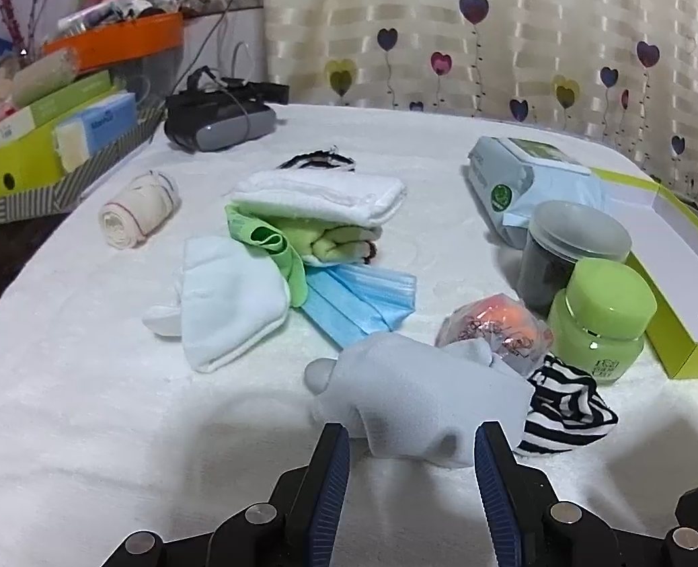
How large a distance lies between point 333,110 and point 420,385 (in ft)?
1.831

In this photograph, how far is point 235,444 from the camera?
0.590ft

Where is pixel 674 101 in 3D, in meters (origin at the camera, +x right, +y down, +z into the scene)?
(0.726, -0.459, 0.676)

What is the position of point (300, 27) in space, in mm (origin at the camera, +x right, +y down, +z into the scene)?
(-100, -448, 624)

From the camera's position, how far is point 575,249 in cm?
21.3

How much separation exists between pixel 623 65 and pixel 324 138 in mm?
682

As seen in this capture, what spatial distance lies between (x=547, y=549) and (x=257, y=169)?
43.4 cm

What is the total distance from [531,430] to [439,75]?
0.755 meters

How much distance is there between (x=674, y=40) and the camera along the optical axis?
0.596m

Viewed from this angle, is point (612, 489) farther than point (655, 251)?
No

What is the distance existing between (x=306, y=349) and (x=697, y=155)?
1087 mm

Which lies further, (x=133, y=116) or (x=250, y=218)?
(x=133, y=116)

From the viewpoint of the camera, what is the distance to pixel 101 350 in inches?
8.96

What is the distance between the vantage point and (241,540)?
6.7 centimetres

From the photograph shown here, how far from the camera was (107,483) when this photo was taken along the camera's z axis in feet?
0.520

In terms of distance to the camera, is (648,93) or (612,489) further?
(648,93)

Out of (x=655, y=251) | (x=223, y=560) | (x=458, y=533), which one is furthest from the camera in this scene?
(x=655, y=251)

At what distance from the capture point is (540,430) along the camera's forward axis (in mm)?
160

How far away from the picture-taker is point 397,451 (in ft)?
0.484

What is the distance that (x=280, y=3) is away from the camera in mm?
581

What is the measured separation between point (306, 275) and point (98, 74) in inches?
23.55

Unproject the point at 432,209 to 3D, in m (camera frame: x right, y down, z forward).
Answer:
(0.072, -0.067, 0.361)

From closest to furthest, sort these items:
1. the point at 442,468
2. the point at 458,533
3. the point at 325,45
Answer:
1. the point at 458,533
2. the point at 442,468
3. the point at 325,45
